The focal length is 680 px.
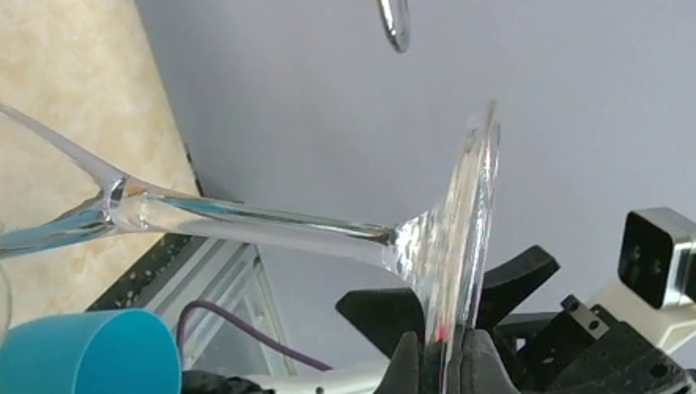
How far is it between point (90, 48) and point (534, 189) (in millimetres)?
436

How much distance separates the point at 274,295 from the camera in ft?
2.892

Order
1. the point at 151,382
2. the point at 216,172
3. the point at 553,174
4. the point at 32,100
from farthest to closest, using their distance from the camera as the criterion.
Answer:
1. the point at 216,172
2. the point at 553,174
3. the point at 32,100
4. the point at 151,382

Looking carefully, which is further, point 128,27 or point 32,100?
point 128,27

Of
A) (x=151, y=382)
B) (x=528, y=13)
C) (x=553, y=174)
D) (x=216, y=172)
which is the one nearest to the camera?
(x=151, y=382)

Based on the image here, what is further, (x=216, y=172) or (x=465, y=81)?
(x=216, y=172)

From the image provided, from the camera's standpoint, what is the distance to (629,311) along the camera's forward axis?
320mm

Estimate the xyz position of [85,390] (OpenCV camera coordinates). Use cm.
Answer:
(-14.6, 10.9, 39.9)

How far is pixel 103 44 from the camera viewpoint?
632 millimetres

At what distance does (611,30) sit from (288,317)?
523mm

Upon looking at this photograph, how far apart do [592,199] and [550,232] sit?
2.36 inches

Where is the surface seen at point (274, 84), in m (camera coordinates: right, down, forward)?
(-0.073, -0.117, 0.748)

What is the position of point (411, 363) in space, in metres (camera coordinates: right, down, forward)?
(0.011, 0.029, 0.118)

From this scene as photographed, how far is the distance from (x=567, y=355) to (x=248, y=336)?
1.783 ft

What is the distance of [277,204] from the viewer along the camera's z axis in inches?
32.14

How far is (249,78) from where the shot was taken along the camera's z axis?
0.752 meters

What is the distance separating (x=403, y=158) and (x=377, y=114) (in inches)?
2.18

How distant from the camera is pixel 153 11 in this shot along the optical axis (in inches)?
29.32

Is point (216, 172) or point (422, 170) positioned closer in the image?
point (422, 170)

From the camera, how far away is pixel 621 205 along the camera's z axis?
68.6 cm

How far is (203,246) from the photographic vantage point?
2.456ft

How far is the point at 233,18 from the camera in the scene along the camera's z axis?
0.726 metres

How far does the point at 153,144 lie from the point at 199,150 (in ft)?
0.411
